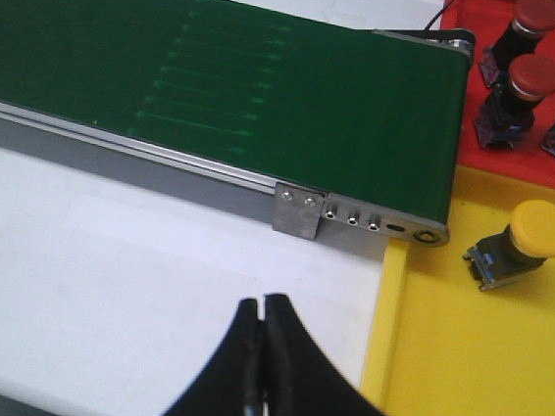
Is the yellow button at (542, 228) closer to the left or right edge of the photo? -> Right.
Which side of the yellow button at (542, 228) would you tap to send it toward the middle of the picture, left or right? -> Right.
